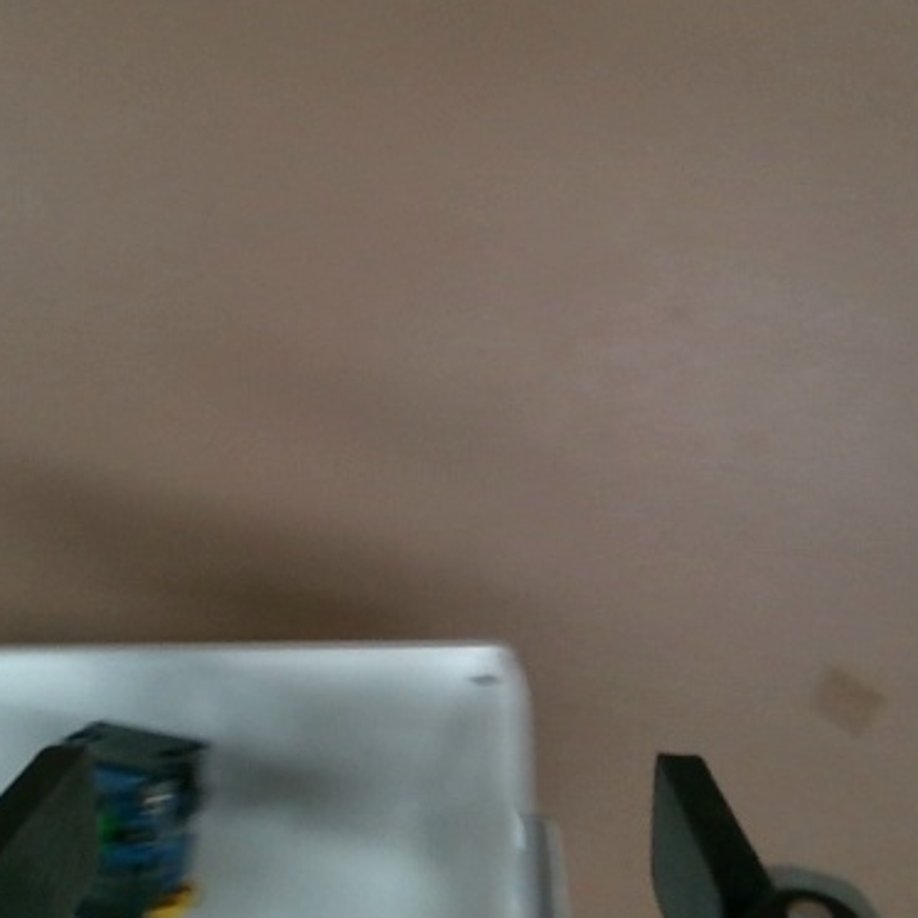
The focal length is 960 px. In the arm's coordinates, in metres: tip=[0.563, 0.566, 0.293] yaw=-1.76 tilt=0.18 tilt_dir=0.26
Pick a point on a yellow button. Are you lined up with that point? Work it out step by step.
Yellow button: pixel (168, 909)
Going straight down, the gripper lands at: (427, 667)
Offset right in the image: about -0.064 m
Offset up in the image: about -0.056 m
Image right, in the arm's axes = (cos(yaw), sin(yaw)) = (cos(-1.76), sin(-1.76)) = (-0.188, -0.982)
Image up, in the arm's axes = (-sin(yaw), cos(yaw)) = (0.982, -0.188)
Move = offset right * image right + offset up * image up = -0.064 * (-0.188, -0.982) + (-0.056) * (0.982, -0.188) = (-0.043, 0.073) m
New position = tip + move = (0.563, 0.566) + (-0.043, 0.073) = (0.520, 0.639) m
Distance to move = sqrt((-0.043)^2 + 0.073^2) = 0.085 m
Lined up (within 0.02 m)? 0.085 >= 0.02, so no
